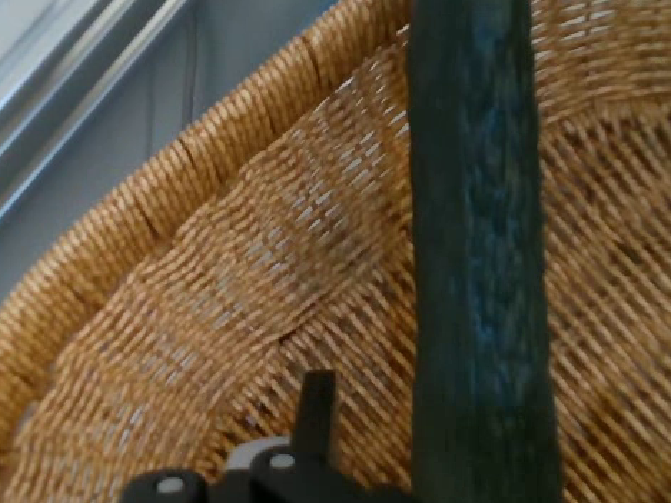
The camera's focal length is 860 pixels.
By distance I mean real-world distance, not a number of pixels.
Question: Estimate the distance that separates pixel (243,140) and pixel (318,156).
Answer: 0.029 meters.

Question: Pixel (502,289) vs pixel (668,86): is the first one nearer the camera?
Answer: Yep.

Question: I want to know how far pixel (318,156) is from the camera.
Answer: 0.268 meters.

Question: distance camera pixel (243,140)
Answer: 0.247 meters.

